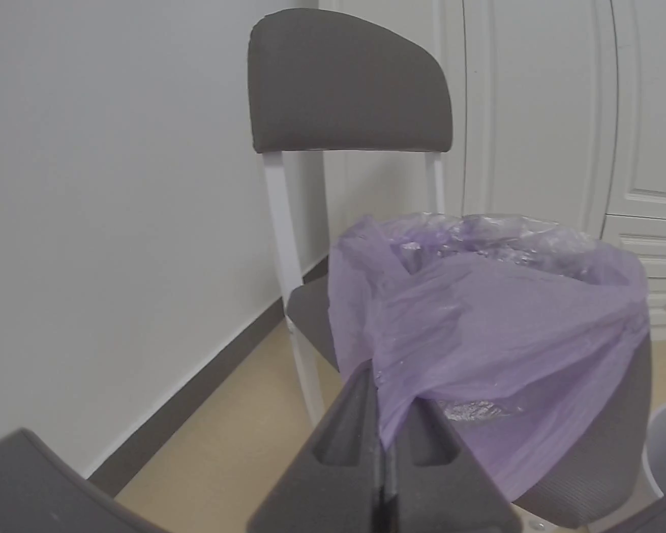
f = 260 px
camera distance: the spot at pixel (x=154, y=196) less than the spot at pixel (x=327, y=21)? Yes or no? no
Compute the norm of the vector from the spot at pixel (x=192, y=216) to the spot at pixel (x=456, y=34). In centimeters, please. Answer in a sentence. The direct distance between the spot at pixel (x=192, y=216) and the spot at pixel (x=456, y=34) works out to 78 centimeters.
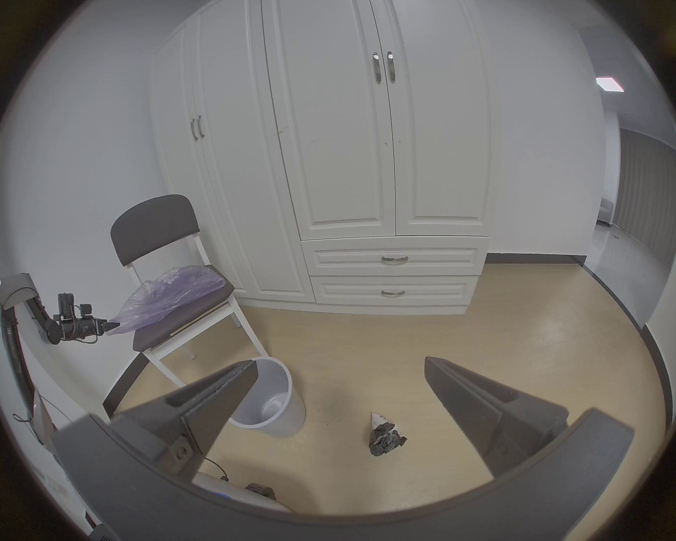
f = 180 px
camera distance: the spot at pixel (x=381, y=242) less than the spot at pixel (x=349, y=107)? Yes or no? no
Compute the norm of the vector from the spot at pixel (x=486, y=221) to the spot at pixel (x=283, y=222). In centimeters, please. Answer in a sentence. The direct distance between the spot at pixel (x=486, y=221) and the spot at pixel (x=283, y=222) works out to 83 centimeters.
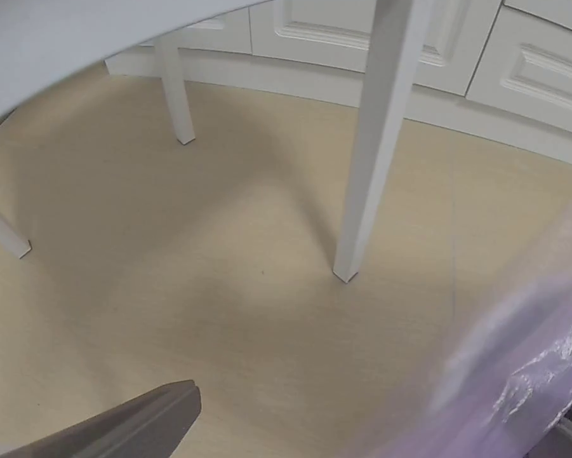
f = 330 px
camera distance: the spot at pixel (x=412, y=33) less than the spot at pixel (x=315, y=246)? Yes or no? yes
Compute the norm of the vector from the spot at pixel (x=384, y=75) to the spot at pixel (x=419, y=217). In centimeters, please. Answer in a sentence. The direct distance between the spot at pixel (x=384, y=75) and the spot at pixel (x=419, y=217) works out to 32 centimeters.
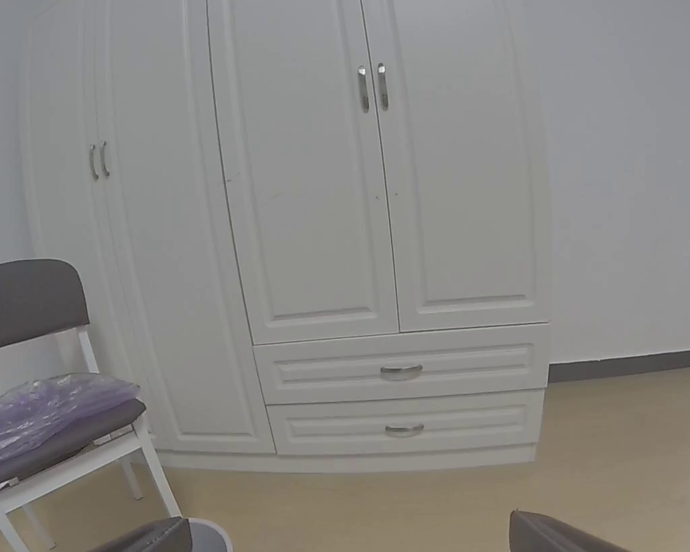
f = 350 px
camera distance: the spot at pixel (x=200, y=435) less than the spot at pixel (x=591, y=320)? Yes or no? yes
Compute the norm of the vector from the spot at pixel (x=320, y=461) to the spot at pixel (x=591, y=320). In centimeters, please. Answer in a sentence. The direct distance between the spot at pixel (x=320, y=461) and the spot at pixel (x=591, y=320) works out to 128 centimeters.
